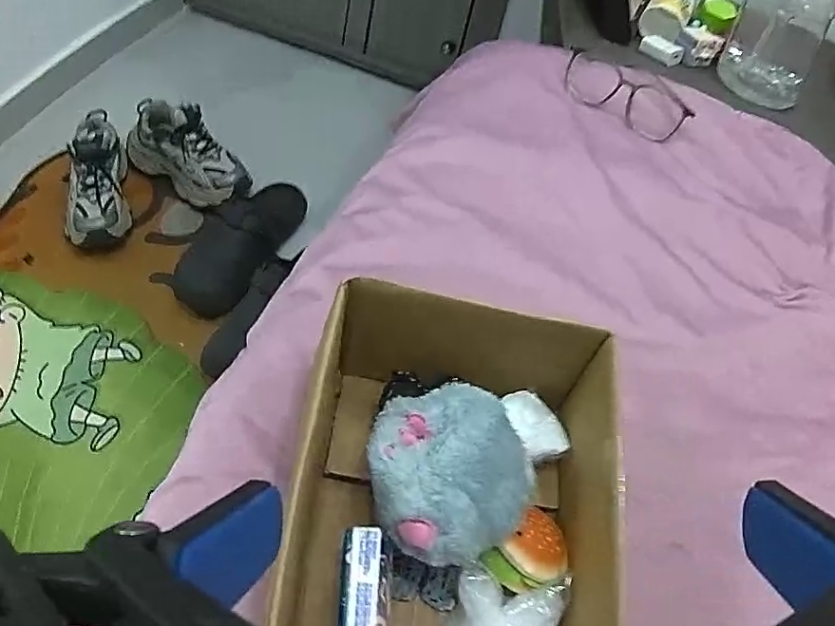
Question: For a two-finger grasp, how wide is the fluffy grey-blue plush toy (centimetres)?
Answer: 7.8 cm

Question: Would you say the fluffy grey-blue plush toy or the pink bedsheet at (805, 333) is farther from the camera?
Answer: The pink bedsheet

